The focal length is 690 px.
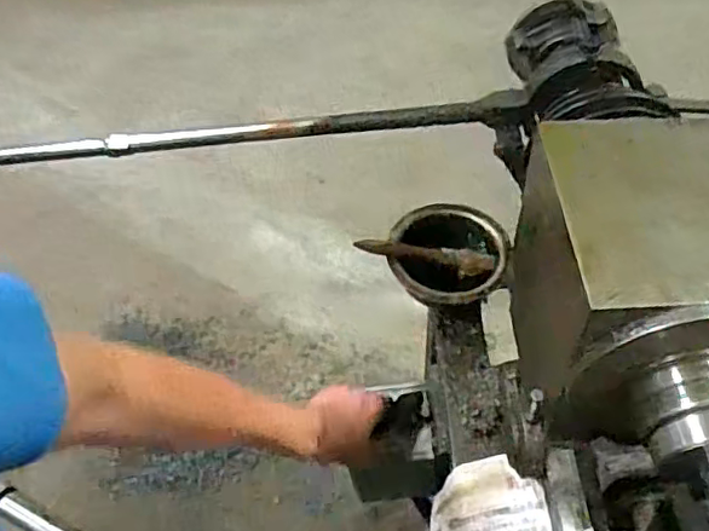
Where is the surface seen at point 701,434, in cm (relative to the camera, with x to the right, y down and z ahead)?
(20.4, 10.0, 38.4)

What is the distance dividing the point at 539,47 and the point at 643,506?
462 mm

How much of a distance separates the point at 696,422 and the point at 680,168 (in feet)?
0.560

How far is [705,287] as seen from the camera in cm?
39.6

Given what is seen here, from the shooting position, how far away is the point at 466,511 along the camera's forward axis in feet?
2.027

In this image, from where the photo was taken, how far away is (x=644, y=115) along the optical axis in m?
0.500

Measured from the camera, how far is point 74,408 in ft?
1.494

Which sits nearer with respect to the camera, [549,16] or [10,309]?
[10,309]

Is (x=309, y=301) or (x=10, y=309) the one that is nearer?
(x=10, y=309)

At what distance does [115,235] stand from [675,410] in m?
1.869

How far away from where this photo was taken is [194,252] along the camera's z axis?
6.383 ft

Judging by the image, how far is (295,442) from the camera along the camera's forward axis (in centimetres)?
60.8

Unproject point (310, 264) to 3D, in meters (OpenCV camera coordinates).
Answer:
(-0.109, -0.005, 1.804)

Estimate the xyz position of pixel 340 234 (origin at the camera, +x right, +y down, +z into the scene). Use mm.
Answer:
(-33, -86, 1869)

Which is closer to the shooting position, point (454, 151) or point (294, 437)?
point (294, 437)

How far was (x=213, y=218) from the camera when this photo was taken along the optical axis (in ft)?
6.486

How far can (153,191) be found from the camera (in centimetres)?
209.2

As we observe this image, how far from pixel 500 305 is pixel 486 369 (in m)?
0.225

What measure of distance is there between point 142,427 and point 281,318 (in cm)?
115.1

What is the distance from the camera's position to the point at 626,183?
0.435m

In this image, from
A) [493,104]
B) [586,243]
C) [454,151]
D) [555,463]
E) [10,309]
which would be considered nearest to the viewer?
[10,309]

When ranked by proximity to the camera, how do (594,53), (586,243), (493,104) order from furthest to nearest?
(493,104) → (594,53) → (586,243)

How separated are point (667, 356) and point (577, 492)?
0.148 m
